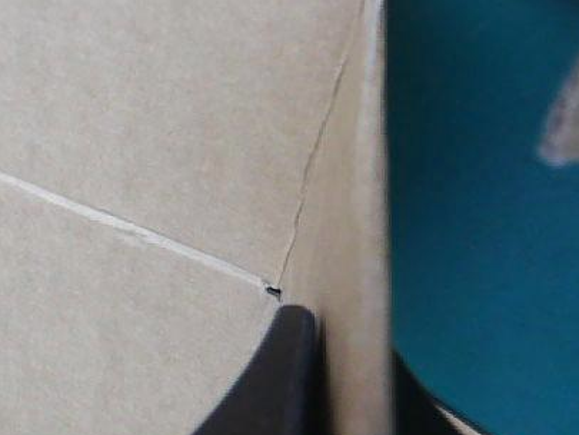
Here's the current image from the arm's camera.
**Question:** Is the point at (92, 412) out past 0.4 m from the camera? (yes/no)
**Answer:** no

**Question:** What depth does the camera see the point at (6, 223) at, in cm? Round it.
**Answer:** The point at (6, 223) is at a depth of 21 cm.

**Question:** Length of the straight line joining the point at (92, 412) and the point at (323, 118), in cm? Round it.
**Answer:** The distance of the point at (92, 412) from the point at (323, 118) is about 15 cm.

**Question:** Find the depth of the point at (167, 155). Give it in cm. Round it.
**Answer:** From the viewpoint of this photo, the point at (167, 155) is 17 cm away.

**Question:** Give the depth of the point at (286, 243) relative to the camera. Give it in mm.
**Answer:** The point at (286, 243) has a depth from the camera of 173 mm.

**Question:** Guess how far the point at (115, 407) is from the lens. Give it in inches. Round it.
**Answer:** The distance between the lens and the point at (115, 407) is 10 in.

